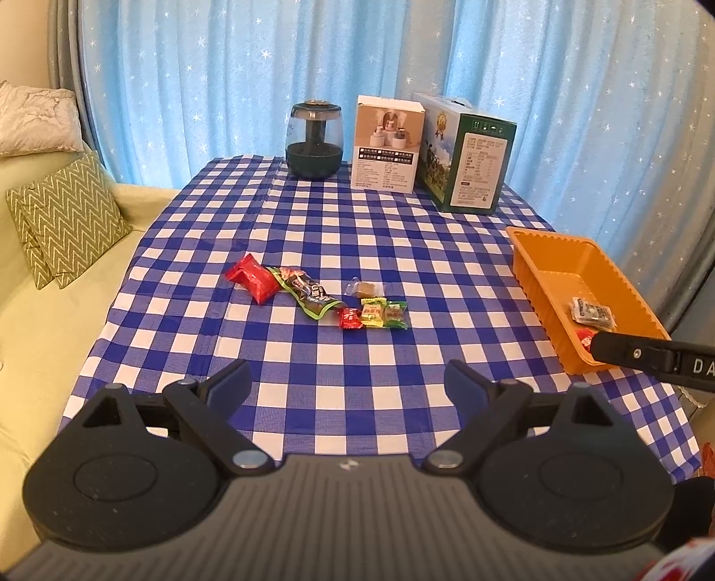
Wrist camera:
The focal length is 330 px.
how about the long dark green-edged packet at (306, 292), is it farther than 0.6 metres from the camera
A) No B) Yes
A)
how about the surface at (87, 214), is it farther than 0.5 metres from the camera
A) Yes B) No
A)
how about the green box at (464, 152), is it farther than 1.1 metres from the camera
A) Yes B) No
B)
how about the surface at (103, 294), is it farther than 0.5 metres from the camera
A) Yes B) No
A)
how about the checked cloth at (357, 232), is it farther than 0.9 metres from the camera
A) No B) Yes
A)
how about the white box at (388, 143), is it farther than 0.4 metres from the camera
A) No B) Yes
B)
